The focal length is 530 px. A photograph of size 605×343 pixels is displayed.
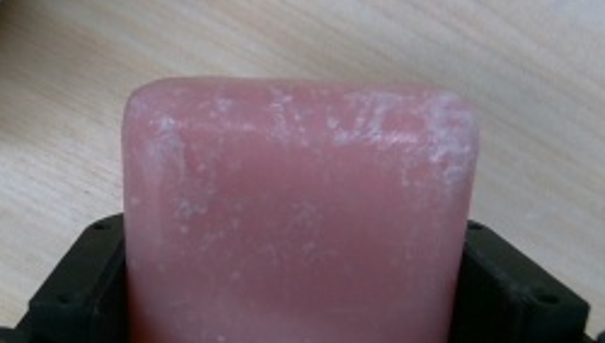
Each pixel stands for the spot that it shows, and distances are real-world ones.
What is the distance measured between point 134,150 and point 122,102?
0.272 feet

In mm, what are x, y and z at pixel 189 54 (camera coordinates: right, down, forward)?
(-30, -31, 141)

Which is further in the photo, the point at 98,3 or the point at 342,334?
the point at 98,3

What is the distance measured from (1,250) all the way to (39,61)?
0.058 meters

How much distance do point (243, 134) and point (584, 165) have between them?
0.371 feet

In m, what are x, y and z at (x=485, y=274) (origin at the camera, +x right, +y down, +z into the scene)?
(0.026, 0.015, 0.079)

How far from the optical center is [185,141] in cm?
6.4

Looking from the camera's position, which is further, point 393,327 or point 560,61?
point 560,61

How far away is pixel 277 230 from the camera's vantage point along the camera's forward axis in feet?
0.215

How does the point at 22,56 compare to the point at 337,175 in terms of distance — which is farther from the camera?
the point at 22,56

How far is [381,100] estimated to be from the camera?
68 mm

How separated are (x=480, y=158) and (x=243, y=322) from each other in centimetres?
9.7

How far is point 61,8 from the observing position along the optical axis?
0.457ft

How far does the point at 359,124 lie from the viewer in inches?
2.58

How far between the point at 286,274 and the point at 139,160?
24mm

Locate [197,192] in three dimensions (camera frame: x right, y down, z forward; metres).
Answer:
(-0.013, 0.003, 0.065)

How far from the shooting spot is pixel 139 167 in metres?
0.066

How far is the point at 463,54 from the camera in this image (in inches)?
5.55

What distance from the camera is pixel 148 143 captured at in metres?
0.065

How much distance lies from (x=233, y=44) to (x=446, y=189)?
0.090 meters

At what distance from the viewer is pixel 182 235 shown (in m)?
0.066
